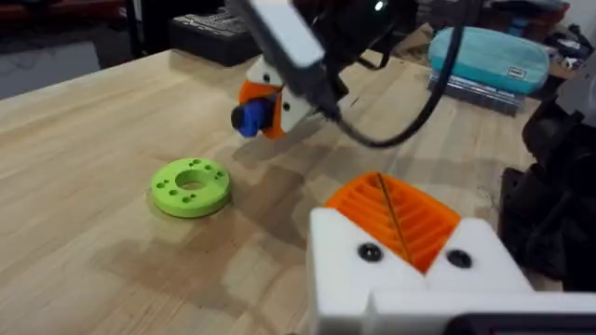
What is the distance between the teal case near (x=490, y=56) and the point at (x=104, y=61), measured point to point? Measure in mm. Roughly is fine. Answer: 2687 millimetres
